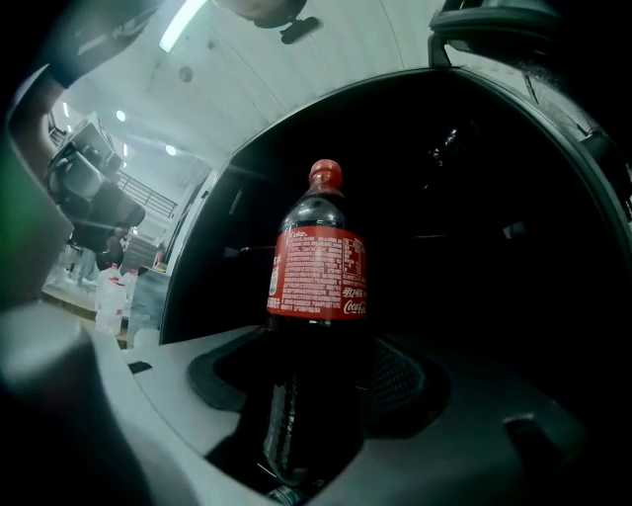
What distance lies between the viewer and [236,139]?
1799mm

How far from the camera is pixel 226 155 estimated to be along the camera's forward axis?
206.7 centimetres

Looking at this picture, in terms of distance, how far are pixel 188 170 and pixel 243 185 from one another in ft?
23.919

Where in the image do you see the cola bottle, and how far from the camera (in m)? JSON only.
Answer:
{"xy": [319, 288], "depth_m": 0.067}

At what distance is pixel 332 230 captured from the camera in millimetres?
78

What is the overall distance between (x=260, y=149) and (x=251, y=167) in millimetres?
35

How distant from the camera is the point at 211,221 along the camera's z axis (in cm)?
17.5

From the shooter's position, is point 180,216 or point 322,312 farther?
point 180,216

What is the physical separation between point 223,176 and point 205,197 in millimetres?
42

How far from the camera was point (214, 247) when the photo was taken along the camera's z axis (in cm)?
17.6

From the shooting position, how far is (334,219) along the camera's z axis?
0.082 metres

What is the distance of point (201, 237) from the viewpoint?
0.164 m

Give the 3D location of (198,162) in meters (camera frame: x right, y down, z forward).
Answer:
(-4.080, -3.133, 3.857)

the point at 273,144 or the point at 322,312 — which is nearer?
the point at 322,312

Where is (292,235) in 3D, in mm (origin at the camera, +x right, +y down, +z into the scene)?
(-13, -10, 80)

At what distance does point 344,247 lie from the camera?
0.077m

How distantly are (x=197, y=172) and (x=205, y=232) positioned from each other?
696.7cm

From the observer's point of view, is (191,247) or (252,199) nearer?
(191,247)
